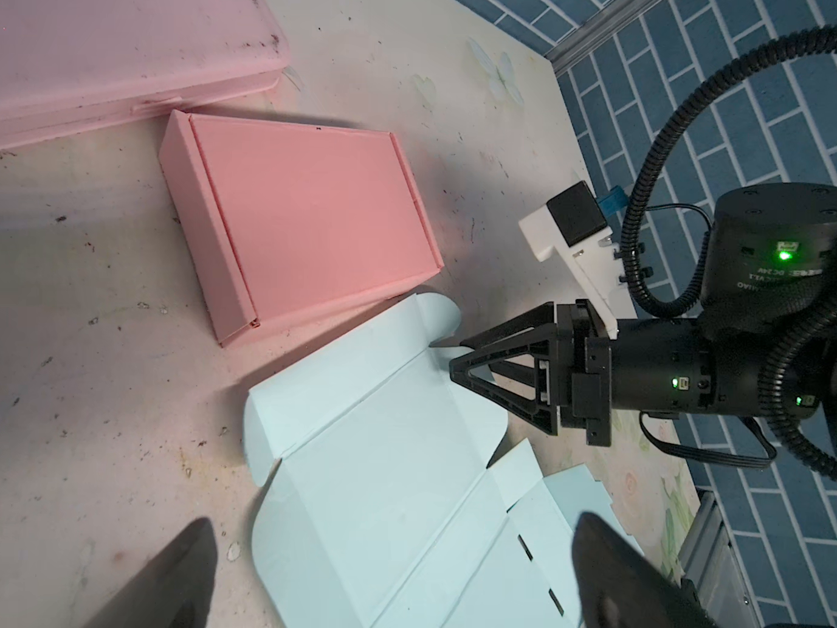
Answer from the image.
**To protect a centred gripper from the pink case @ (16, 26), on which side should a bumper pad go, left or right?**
left

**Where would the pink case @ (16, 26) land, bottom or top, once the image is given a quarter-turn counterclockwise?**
bottom

